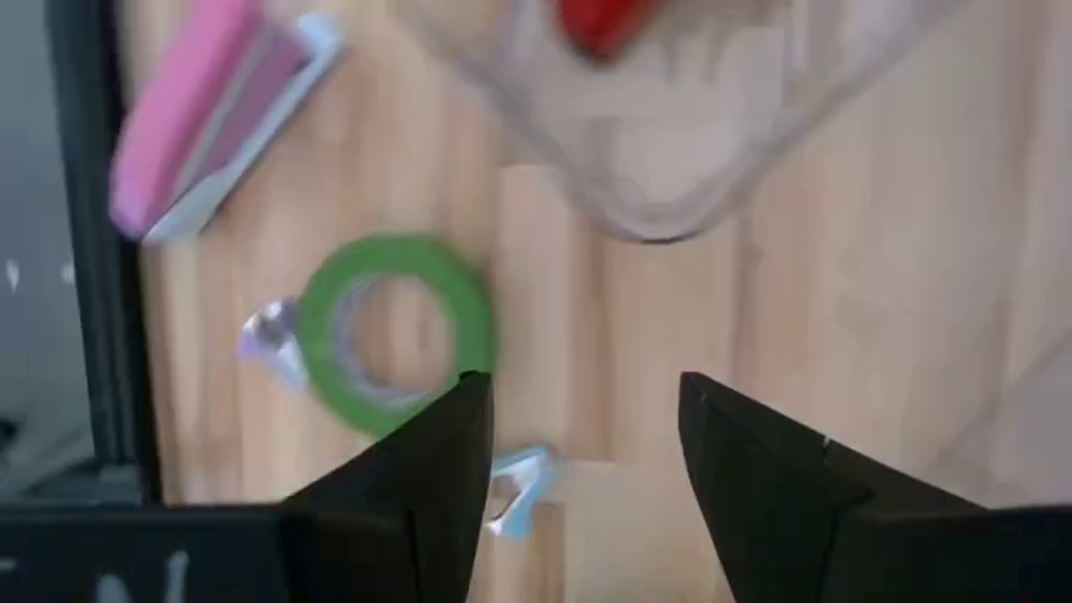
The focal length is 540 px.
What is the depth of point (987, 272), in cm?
28.0
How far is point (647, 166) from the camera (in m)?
0.30
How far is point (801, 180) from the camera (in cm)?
29.0
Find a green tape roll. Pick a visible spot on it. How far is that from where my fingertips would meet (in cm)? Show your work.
Where the fingertips would meet: at (590, 401), depth ~ 11.0 cm
Green tape roll: at (371, 404), depth ~ 32.5 cm
Ahead = object depth - fingertip depth = 32.5 - 11.0 = 21.5 cm
Right of the fingertips ~ -11.2 cm
Down from the fingertips ~ 4.0 cm
Straight-line distance = sqrt(ahead**2 + right**2 + down**2) = sqrt(21.5**2 + (-11.2)**2 + 4.0**2) = 24.6 cm
